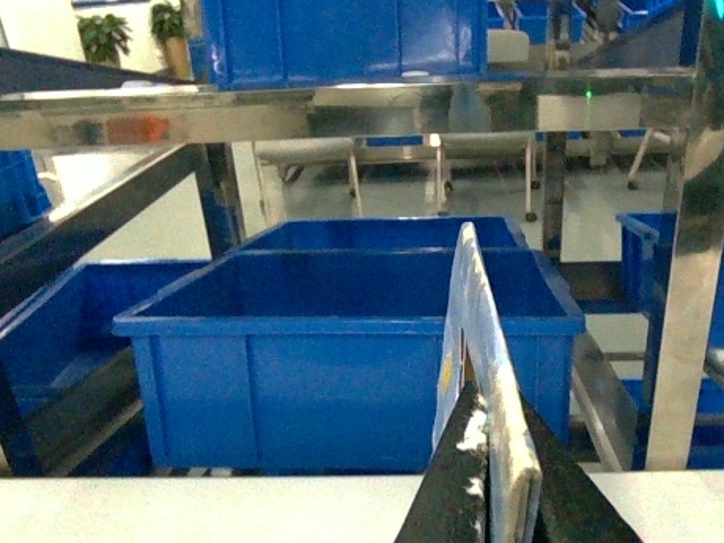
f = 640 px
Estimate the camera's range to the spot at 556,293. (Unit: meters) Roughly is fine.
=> 0.68m
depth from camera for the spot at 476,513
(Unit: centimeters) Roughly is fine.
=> 7cm
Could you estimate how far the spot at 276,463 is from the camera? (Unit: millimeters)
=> 677mm
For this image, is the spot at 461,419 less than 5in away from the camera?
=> yep
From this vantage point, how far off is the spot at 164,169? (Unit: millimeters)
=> 1128mm
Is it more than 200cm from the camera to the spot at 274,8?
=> nope
